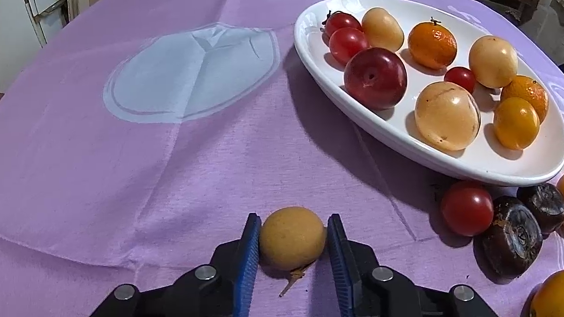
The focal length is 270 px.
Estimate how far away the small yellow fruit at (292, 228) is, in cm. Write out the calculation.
Real span ≈ 2.7 cm
Endpoints: (292, 206), (292, 269)
Apparent span = 269 − 206 = 63 px
Depth = focal length × real span / apparent span = 270 × 2.7 / 63 = 11.6 cm
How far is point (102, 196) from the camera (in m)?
0.14
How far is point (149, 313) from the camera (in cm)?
6.2
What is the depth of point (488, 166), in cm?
15.3
